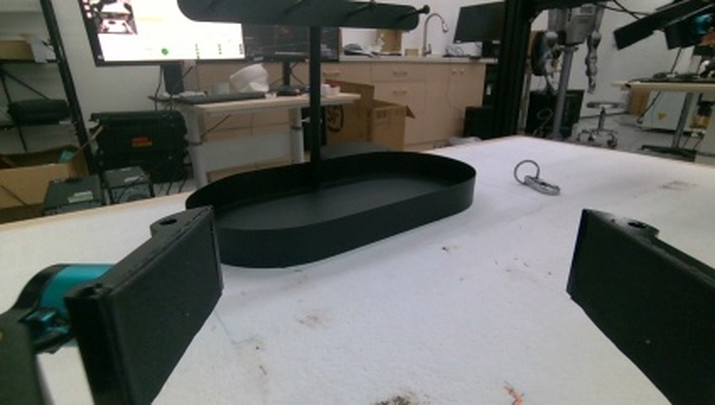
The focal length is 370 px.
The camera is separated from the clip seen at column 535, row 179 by 43.7 centimetres.
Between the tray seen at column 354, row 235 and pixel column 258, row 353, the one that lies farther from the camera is the tray seen at column 354, row 235.
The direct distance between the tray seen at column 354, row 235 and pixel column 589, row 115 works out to 491.7 centimetres.
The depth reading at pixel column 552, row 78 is 384.6 centimetres.
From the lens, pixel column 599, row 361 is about 17.4 centimetres away.
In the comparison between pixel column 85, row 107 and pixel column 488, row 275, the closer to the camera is pixel column 488, row 275.
